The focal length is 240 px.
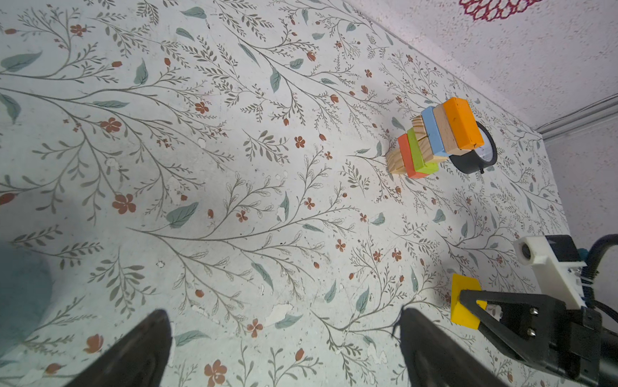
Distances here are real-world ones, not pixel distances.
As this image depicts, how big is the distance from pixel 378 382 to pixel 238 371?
0.533 feet

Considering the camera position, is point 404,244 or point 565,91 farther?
point 565,91

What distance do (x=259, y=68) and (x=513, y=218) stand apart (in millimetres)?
560

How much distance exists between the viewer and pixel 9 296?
5.77 inches

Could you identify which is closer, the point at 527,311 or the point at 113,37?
the point at 113,37

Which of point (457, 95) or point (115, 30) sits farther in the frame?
point (457, 95)

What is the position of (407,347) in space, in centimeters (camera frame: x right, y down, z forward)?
(3.7, 5.4, 9.5)

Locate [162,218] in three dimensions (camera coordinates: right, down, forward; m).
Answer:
(-0.141, 0.022, 0.220)

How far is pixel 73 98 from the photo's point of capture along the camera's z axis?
0.684 ft

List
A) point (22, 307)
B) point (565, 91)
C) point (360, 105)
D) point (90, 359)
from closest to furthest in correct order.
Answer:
point (22, 307) → point (90, 359) → point (360, 105) → point (565, 91)

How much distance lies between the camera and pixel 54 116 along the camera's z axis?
0.198m

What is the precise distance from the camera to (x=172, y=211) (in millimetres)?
226

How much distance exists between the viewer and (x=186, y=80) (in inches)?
10.55

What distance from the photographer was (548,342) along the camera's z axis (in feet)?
0.873

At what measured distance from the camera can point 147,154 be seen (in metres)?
0.228

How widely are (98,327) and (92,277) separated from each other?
3.7 centimetres

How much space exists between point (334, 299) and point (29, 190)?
0.992ft

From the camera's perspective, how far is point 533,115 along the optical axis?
73.0 cm

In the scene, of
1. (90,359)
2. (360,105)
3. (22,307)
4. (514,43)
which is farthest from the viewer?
(514,43)

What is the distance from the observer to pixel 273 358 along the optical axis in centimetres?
23.6

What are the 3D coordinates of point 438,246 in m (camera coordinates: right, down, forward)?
(0.199, 0.077, 0.396)

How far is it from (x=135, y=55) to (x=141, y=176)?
0.442 feet

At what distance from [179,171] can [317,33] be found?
1.050 feet
